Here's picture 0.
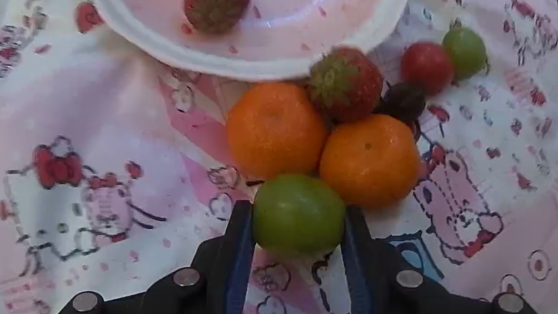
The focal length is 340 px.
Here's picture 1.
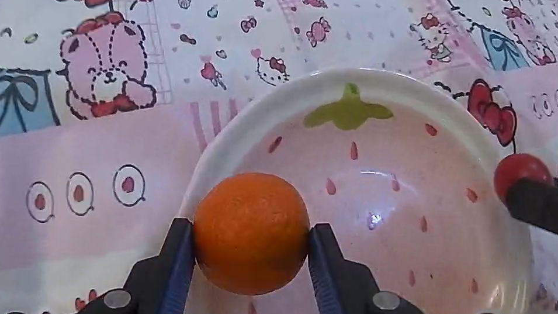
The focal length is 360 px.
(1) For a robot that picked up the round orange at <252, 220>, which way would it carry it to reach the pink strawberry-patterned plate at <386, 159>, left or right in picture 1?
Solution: right
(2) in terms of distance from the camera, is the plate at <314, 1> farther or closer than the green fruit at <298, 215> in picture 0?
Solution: farther
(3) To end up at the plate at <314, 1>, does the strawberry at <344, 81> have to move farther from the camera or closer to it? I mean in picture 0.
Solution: farther
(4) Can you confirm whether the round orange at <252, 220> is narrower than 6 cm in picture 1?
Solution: Yes.
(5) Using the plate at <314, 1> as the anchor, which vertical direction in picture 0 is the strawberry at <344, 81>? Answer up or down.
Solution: down
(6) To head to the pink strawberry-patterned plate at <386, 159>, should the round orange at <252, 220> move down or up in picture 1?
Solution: up
